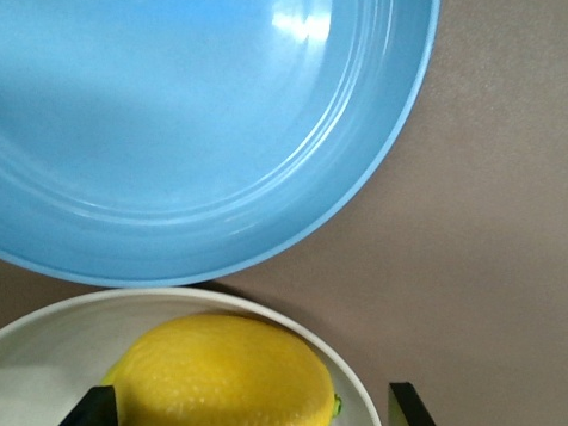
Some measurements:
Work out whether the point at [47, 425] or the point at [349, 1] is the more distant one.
point at [47, 425]
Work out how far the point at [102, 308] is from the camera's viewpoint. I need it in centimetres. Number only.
17.0
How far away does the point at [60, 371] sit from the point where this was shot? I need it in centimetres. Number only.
18.0
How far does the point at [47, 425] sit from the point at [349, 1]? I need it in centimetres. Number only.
20.6
